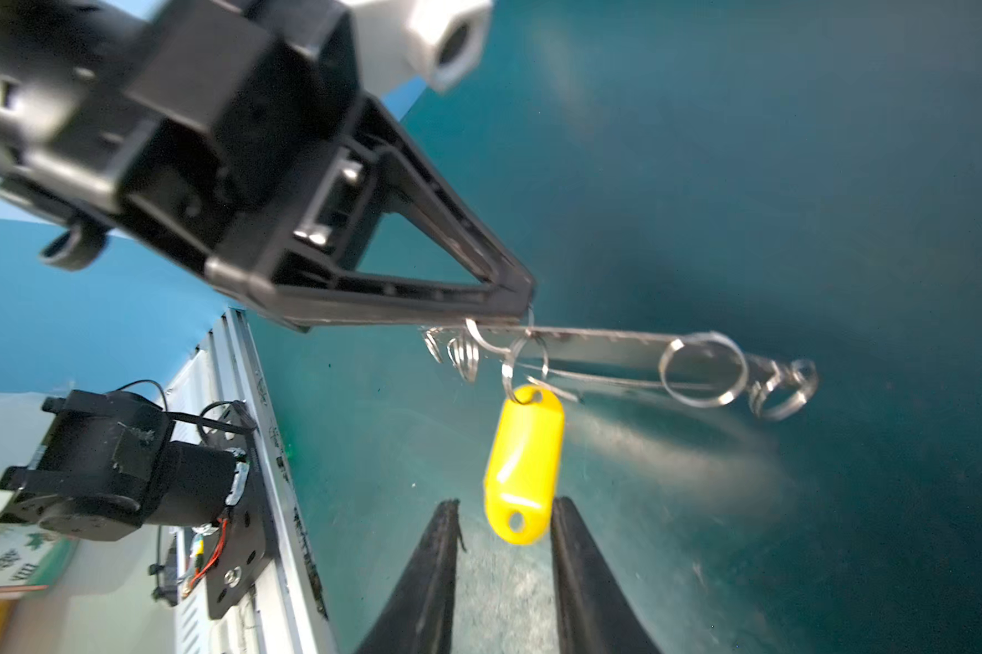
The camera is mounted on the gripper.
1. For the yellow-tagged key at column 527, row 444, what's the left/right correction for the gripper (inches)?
0.4 right
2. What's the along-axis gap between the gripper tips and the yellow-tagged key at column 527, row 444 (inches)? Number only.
1.0
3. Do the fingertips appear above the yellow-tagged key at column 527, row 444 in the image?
no
